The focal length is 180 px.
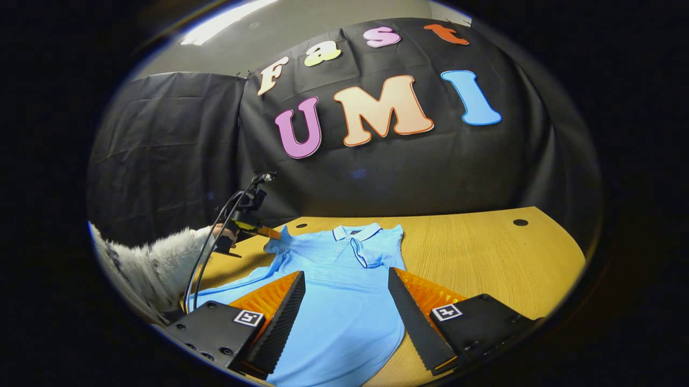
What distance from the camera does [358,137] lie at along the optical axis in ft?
2.178

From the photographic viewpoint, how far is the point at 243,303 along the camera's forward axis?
0.243 feet

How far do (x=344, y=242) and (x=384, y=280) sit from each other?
22.3cm

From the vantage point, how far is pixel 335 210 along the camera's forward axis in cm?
82.2

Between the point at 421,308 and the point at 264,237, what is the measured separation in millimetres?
712

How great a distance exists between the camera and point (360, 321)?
7.83 inches

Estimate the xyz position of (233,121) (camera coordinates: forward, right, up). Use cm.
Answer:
(84.6, -73.7, 57.7)

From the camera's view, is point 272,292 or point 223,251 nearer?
point 272,292

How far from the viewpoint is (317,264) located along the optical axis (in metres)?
0.399

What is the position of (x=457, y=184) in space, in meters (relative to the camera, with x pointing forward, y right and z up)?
(0.536, 0.417, 0.058)

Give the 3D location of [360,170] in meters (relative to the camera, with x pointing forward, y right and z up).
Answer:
(0.704, 0.065, 0.134)

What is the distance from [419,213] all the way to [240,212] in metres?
0.620

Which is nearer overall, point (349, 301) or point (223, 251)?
point (349, 301)

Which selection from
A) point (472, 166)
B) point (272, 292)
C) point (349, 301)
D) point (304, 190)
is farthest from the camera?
point (304, 190)

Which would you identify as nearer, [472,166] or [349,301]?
[349,301]

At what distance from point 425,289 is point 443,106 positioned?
67.4cm

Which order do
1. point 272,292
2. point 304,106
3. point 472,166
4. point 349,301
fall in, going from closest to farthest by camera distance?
point 272,292 < point 349,301 < point 472,166 < point 304,106

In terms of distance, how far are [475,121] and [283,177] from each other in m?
0.948

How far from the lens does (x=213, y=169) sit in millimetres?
759

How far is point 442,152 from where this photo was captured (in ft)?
1.749

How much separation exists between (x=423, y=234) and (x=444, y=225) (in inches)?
3.62

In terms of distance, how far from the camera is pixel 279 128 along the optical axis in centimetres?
80.8

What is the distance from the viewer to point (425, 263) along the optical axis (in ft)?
1.042
